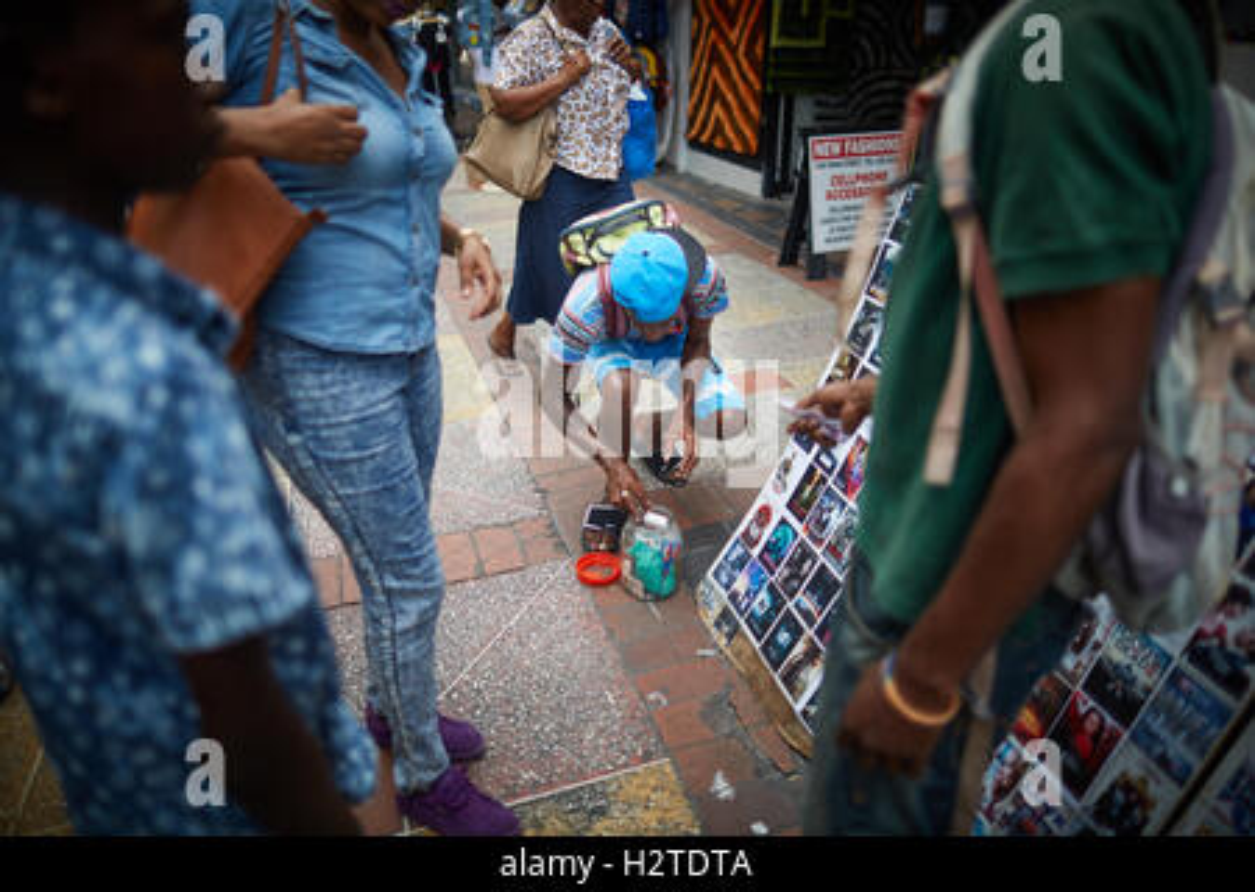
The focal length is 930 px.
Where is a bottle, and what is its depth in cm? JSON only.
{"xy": [653, 556], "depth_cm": 211.2}
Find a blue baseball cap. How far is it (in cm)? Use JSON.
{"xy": [651, 277], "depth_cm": 210.6}
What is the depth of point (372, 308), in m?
1.354
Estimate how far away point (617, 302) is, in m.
2.172
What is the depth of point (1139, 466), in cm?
98.4
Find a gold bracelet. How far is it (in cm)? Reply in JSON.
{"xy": [910, 709], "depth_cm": 101.7}
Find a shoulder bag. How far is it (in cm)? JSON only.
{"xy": [517, 149], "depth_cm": 268.8}
